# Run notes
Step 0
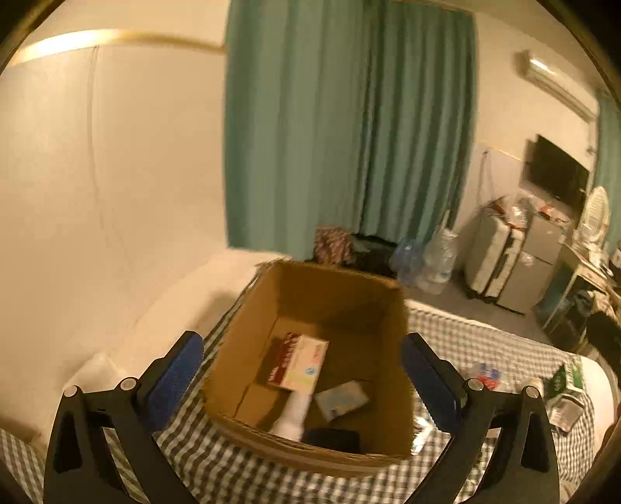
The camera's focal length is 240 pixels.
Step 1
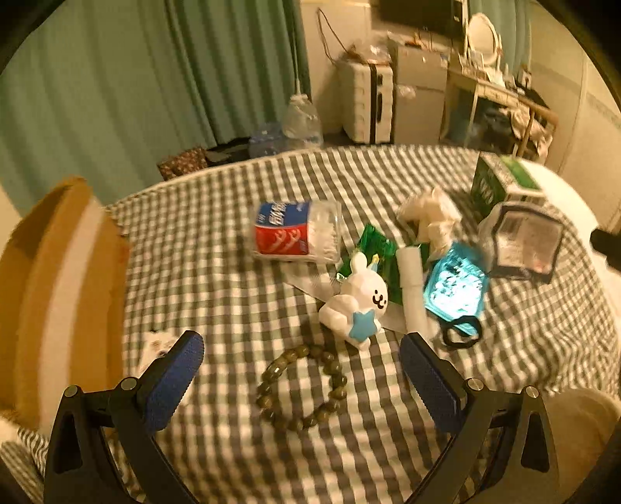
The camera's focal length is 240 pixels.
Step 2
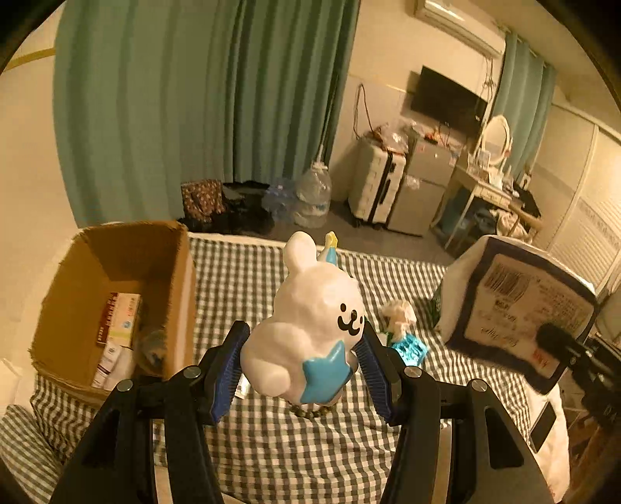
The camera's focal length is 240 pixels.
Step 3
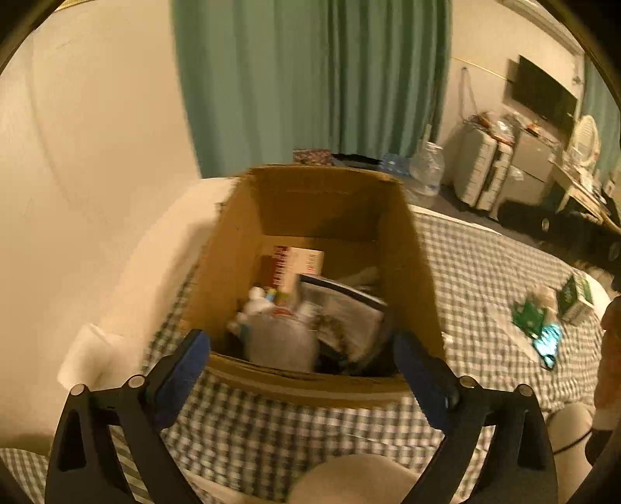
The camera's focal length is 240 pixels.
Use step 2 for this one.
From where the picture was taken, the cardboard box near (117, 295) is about 13.3 in away.
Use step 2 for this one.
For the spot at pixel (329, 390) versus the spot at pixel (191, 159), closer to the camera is the spot at pixel (329, 390).
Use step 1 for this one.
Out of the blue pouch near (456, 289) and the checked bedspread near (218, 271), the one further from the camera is the checked bedspread.
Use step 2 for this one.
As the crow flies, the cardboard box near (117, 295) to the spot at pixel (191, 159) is 53.4 in.
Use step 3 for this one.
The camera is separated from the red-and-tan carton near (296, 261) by 13.8 in.
